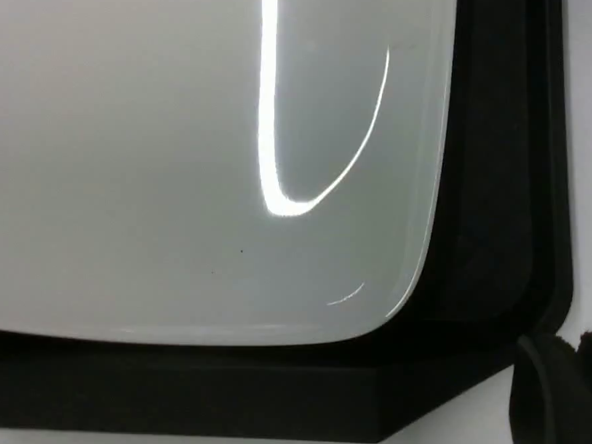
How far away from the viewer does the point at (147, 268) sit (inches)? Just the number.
10.1

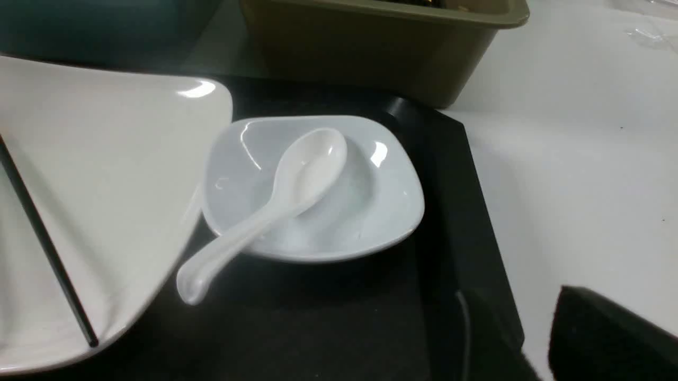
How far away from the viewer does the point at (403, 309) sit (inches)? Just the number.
10.1

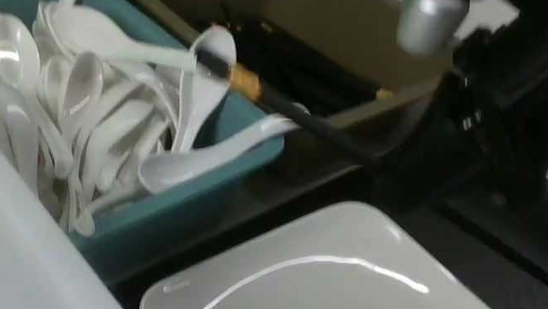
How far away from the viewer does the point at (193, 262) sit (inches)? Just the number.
22.2

